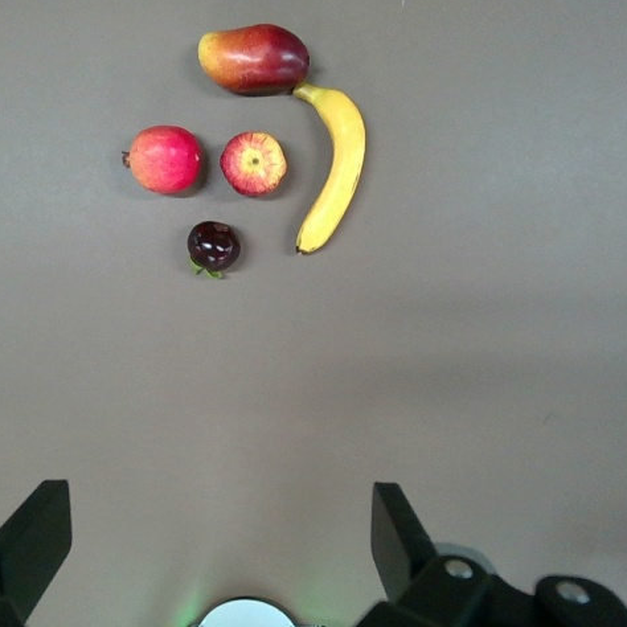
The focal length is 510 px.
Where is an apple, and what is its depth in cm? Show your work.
Position in the image: (253, 163)
Edge pixels: (239, 133), (268, 191)
Size in pixels = sqrt((268 - 239)^2 + (191 - 133)^2) = 65 px
Real size ≈ 6.9 cm
Depth = focal length * real size / size in pixels = 510 * 6.9 / 65 = 54.1 cm
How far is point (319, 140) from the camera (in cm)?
60.3
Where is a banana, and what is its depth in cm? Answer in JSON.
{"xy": [341, 117], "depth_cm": 56.6}
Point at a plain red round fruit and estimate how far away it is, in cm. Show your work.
Position in the image: (164, 156)
Edge pixels: (123, 160), (200, 160)
Size in pixels = 200 - 123 = 77 px
Real size ≈ 8.8 cm
Depth = focal length * real size / size in pixels = 510 * 8.8 / 77 = 58.3 cm
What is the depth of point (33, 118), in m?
0.616
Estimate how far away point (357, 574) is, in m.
0.699
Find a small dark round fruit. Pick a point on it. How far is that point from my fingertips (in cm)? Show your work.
Where the fingertips would meet: at (220, 509), depth ≈ 16.4 cm
Small dark round fruit: at (212, 240), depth ≈ 57.9 cm
Ahead = object depth - fingertip depth = 57.9 - 16.4 = 41.5 cm
Right of the fingertips ≈ -3.5 cm
Down from the fingertips ≈ -14.7 cm
Distance = sqrt(ahead^2 + right^2 + down^2) = sqrt(41.5^2 + (-3.5)^2 + (-14.7)^2) = 44.2 cm
